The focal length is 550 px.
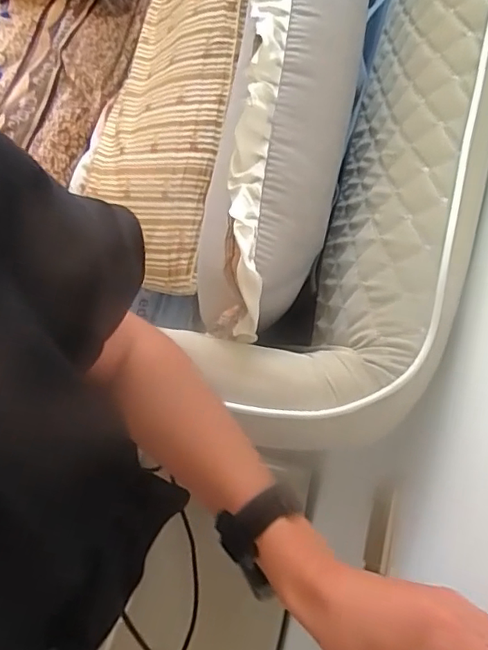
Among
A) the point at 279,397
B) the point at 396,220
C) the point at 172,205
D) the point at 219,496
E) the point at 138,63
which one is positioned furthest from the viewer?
the point at 138,63

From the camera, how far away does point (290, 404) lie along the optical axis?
0.487 metres

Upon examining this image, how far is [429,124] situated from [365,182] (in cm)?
9.0

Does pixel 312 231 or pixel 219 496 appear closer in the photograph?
pixel 219 496

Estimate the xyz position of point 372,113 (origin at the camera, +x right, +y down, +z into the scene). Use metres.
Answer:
(0.156, -0.263, 0.675)

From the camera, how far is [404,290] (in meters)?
0.511

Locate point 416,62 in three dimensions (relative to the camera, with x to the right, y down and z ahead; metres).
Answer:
(0.187, -0.290, 0.602)

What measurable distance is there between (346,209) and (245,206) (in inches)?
7.10

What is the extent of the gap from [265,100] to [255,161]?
0.059 metres

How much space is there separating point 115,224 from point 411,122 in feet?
1.225

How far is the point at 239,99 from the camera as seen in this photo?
1.671 ft

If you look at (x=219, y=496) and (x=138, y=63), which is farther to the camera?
(x=138, y=63)

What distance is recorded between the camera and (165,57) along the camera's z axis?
3.154 ft

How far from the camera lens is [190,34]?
0.917 metres

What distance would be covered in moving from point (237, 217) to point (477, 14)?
352mm

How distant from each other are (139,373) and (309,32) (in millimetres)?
392

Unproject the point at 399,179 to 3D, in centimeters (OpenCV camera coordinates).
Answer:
(15.8, -15.1, 56.1)

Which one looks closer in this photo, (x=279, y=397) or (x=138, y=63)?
(x=279, y=397)

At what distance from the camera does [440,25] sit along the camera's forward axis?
1.930 ft

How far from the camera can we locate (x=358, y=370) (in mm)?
503

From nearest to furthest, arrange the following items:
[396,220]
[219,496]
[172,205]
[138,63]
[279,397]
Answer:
[219,496] → [279,397] → [396,220] → [172,205] → [138,63]

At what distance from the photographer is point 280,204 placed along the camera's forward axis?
0.520 meters

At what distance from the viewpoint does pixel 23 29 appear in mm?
1100
